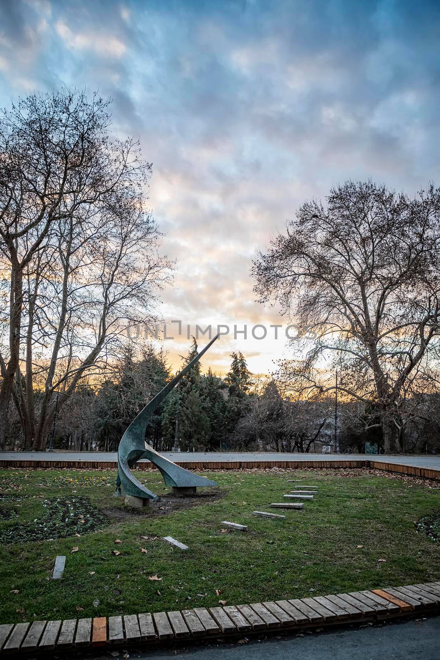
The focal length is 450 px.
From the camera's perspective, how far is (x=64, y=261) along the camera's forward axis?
70.0ft

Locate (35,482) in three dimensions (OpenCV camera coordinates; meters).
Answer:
(-4.71, 3.88, 11.37)

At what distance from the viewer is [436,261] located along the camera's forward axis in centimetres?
1348

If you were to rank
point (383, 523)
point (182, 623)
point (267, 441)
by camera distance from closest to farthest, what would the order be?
point (182, 623) → point (383, 523) → point (267, 441)

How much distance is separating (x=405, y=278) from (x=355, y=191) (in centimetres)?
1526

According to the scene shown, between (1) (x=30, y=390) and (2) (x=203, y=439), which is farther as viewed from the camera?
(2) (x=203, y=439)

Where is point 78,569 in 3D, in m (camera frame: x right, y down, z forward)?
(-1.61, 2.73, 5.08)

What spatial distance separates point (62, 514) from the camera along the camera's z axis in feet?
25.6

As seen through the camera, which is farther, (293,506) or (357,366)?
(357,366)

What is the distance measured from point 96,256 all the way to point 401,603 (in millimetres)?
18814

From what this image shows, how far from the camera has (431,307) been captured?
38.8ft

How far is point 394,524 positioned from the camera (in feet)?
24.7

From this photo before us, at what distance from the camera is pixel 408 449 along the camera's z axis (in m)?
43.0

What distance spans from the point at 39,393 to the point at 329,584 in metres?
30.5

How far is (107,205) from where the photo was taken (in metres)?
14.5

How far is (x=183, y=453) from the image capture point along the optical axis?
2472 centimetres

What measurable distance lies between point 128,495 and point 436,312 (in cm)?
817

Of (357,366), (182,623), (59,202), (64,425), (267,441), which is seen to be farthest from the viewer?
(267,441)

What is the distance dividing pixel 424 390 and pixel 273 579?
31.0ft

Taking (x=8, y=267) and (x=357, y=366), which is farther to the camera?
(x=8, y=267)

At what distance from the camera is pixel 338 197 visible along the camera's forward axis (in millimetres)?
24641

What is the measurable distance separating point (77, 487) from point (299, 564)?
699 cm

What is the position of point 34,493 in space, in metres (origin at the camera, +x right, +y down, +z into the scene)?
(-4.03, 3.55, 9.68)
